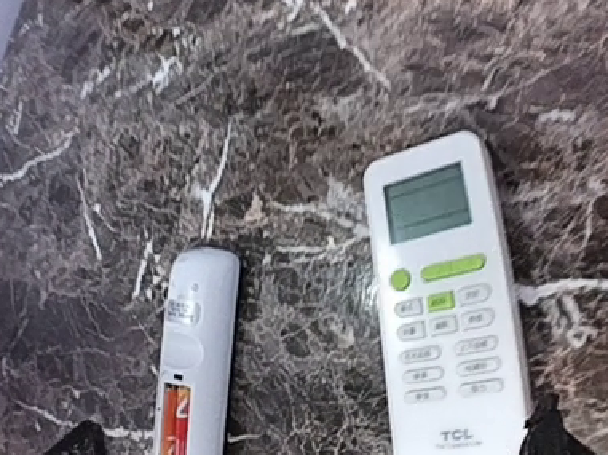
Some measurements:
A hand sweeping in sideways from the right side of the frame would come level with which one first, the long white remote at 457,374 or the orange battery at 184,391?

The long white remote.

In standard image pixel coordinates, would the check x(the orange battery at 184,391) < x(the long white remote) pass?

Yes.

